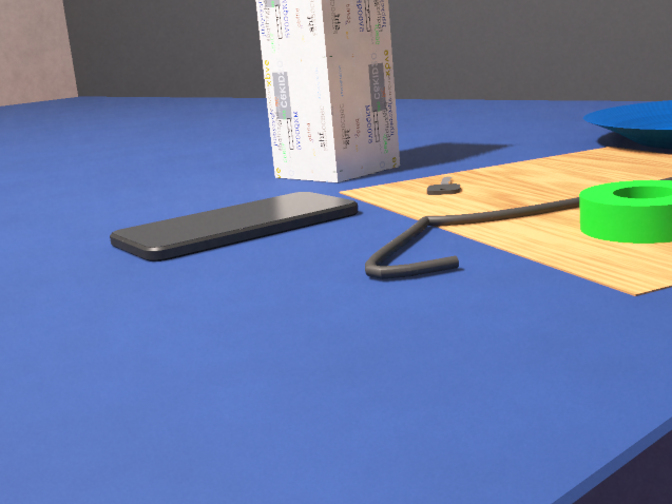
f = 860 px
**Which of the phone near 230,225 and point 477,143 is the camera farther from?**
point 477,143

**Which of point 286,23 and point 619,102 is the camera farther from?**
point 619,102

**Which of point 309,31 and point 392,16 is the camera farther from?**
point 392,16

**Which of point 345,4 and point 237,359 is the camera farther from?**
point 345,4

**Find the real distance, not the image one, between the phone near 230,225 and point 286,23.**
216 mm

